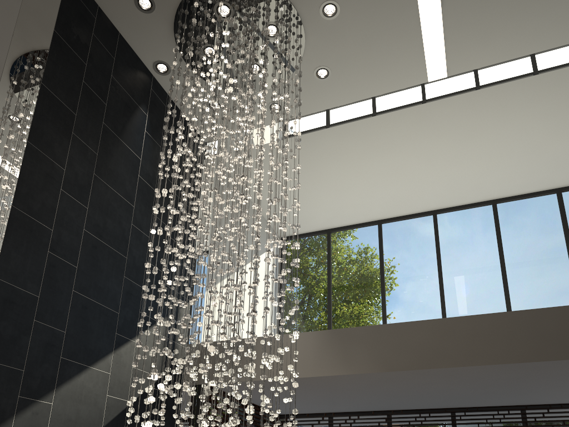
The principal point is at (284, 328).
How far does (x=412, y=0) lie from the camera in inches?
173

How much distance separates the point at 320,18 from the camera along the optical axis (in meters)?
4.57

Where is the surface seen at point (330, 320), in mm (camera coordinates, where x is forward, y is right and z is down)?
(7644, 731, -130)

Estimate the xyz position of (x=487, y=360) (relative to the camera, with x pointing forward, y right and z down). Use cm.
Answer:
(441, 186, 29)

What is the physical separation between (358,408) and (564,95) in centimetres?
449

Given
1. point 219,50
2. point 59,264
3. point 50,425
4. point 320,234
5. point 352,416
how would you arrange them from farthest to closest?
point 320,234, point 352,416, point 219,50, point 59,264, point 50,425

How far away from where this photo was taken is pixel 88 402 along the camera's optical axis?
3887 mm

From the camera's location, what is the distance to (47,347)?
3.56m

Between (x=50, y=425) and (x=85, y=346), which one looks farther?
(x=85, y=346)

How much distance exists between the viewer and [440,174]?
22.1ft

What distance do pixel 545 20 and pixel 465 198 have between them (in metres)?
2.90

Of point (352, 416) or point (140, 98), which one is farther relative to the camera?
point (352, 416)

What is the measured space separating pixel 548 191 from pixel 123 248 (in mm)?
6070

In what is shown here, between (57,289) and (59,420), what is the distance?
1.00 metres

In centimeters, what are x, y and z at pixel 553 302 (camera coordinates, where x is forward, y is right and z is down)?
(653, 366, -35)

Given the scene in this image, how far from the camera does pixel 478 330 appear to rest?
14.8ft

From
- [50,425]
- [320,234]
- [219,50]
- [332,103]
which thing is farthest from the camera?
[320,234]

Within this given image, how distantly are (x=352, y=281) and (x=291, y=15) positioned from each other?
402 centimetres

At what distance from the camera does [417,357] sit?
465 centimetres

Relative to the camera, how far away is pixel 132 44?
192 inches

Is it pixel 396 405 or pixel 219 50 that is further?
pixel 396 405

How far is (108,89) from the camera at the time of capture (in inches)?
177

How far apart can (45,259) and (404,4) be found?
3.90 m
